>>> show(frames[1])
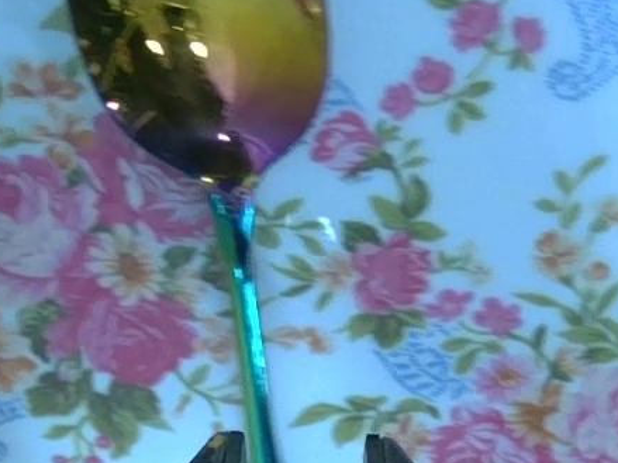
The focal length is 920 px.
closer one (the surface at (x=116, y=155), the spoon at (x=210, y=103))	spoon at (x=210, y=103)
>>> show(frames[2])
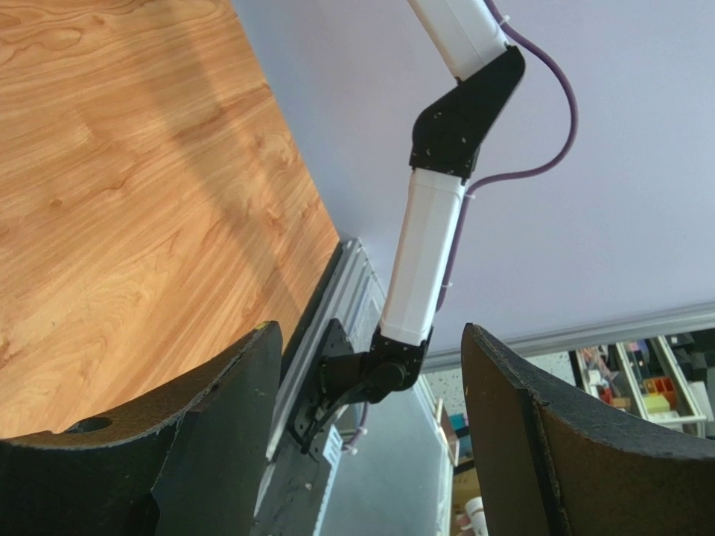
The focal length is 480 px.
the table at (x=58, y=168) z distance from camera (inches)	14
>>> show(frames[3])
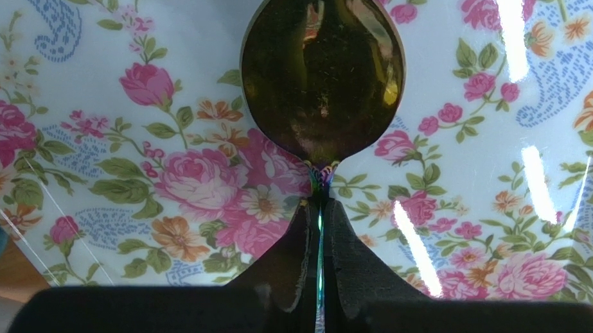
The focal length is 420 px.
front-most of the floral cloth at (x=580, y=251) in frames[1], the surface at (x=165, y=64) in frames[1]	surface at (x=165, y=64) in frames[1]
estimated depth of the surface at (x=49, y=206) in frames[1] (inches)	7
